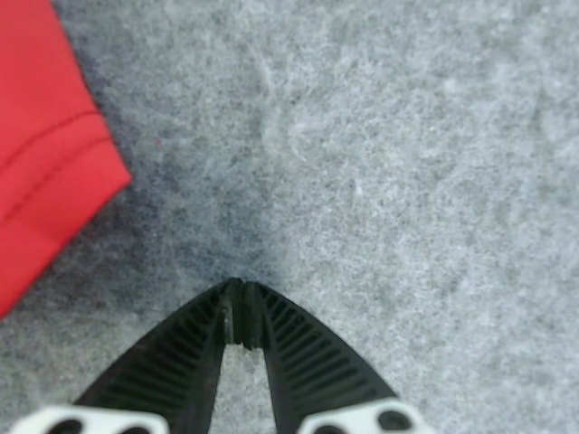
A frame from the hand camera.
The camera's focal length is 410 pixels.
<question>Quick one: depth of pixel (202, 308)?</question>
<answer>roughly 10.6 cm</answer>
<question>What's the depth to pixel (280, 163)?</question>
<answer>roughly 11.9 cm</answer>
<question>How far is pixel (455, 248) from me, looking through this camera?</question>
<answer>roughly 12.1 cm</answer>
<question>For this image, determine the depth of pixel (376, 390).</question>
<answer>roughly 8.2 cm</answer>
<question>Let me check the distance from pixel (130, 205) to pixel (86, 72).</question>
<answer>roughly 4.0 cm</answer>
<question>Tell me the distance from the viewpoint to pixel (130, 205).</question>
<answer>roughly 12.1 cm</answer>
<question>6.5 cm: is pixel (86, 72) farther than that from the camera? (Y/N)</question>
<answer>Y</answer>
